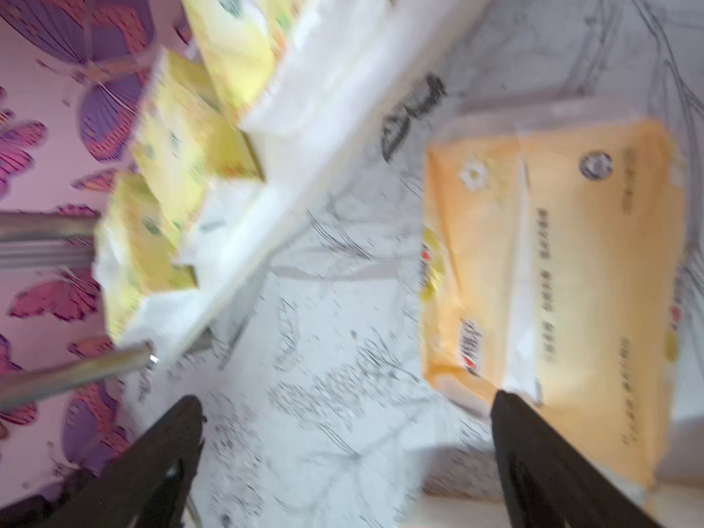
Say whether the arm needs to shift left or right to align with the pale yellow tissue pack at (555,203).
Right
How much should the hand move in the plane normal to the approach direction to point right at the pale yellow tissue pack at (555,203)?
Right: 3.4 in, up: 1.2 in
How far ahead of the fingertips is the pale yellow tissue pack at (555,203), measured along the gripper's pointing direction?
About 2.8 in
